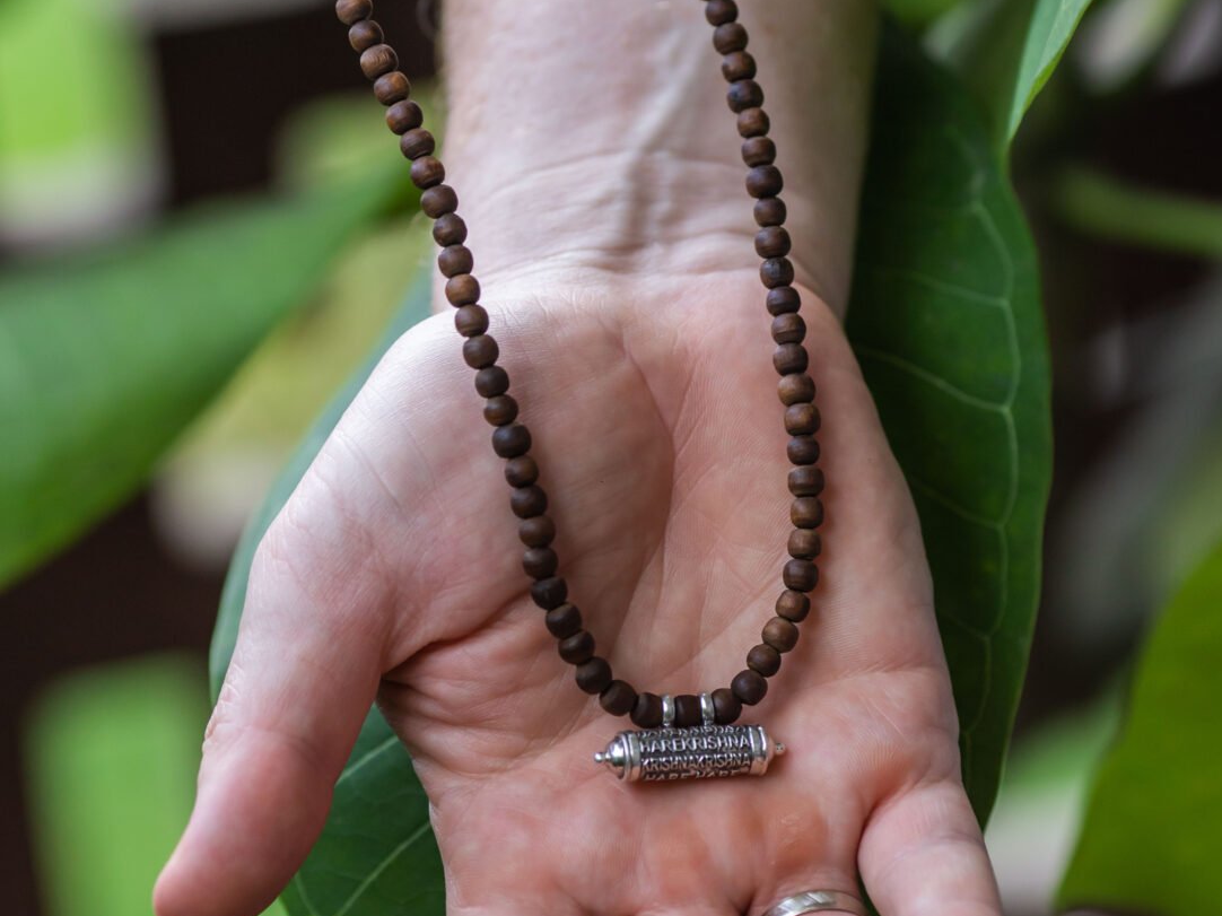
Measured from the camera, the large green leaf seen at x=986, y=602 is 52 centimeters away.
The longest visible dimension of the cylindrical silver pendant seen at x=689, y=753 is 3 centimeters.
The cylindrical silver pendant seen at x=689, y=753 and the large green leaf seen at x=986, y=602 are 7 centimeters apart.
